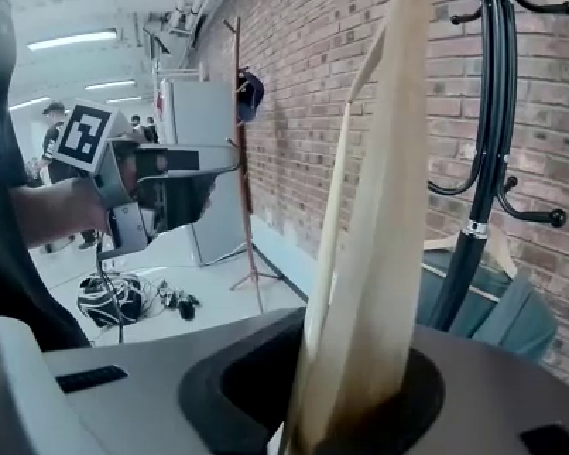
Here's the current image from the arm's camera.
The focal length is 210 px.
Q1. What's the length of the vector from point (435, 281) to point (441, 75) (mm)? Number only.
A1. 582

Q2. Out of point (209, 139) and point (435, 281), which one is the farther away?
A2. point (209, 139)

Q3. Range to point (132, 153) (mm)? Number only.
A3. 184

